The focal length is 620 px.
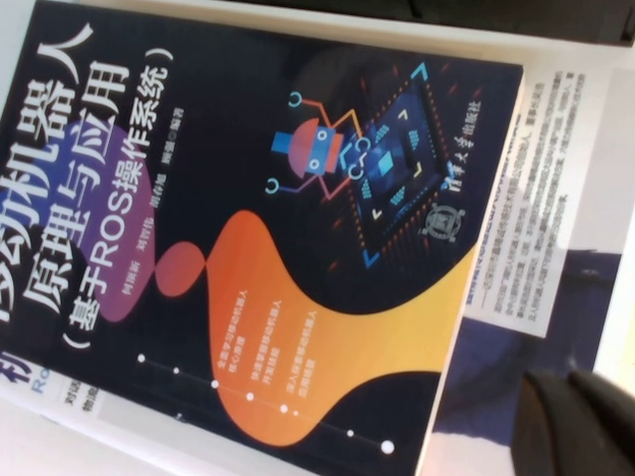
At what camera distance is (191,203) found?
277 mm

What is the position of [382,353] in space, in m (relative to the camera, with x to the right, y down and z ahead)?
(0.025, 0.045, 0.240)

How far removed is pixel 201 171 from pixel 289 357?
0.092 meters

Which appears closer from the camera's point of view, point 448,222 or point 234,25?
point 448,222

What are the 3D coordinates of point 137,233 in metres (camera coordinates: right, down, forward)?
(-0.082, -0.002, 0.283)

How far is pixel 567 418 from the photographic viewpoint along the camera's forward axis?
0.095m

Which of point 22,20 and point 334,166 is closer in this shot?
point 334,166

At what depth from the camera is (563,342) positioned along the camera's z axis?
0.772 feet

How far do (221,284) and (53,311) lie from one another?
0.289 feet

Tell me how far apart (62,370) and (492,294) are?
0.196m

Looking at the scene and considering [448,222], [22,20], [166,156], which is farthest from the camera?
[22,20]

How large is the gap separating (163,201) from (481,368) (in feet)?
0.511

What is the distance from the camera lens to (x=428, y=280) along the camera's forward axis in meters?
0.239

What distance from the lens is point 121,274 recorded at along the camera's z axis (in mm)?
283

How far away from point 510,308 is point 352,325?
0.062m

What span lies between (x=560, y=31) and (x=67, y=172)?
0.229m

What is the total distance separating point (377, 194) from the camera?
25.1 cm

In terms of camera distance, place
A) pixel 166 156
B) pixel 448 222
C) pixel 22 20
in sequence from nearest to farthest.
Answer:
pixel 448 222, pixel 166 156, pixel 22 20

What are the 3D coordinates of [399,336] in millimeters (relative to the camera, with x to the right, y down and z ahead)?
(32, 38, 239)

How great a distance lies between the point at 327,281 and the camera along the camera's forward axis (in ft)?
0.825

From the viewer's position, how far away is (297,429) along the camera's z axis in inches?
9.65

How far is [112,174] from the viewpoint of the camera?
29.2cm
